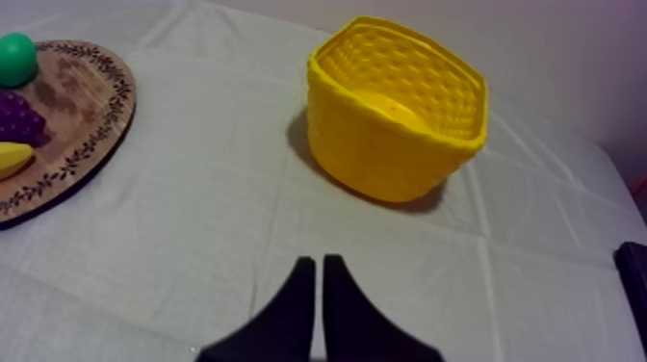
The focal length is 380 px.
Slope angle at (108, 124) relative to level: 6 deg
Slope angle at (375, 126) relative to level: 84 deg
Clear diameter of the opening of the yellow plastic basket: 8.3 in
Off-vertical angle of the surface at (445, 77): 5 deg
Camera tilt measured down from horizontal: 45 deg
